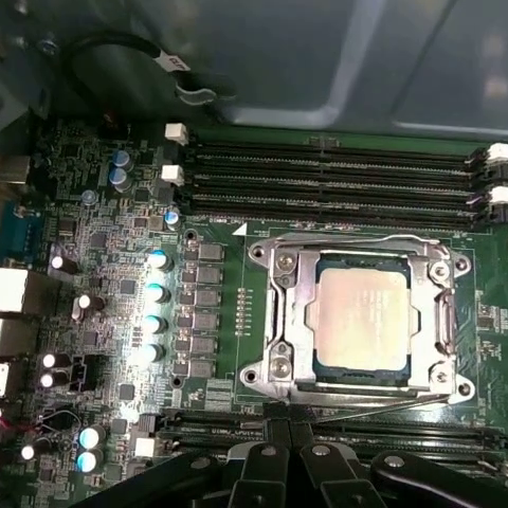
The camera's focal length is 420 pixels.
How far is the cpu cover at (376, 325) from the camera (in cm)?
18.5
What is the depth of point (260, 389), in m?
0.18
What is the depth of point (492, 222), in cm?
18.4
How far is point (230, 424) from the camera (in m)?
0.18
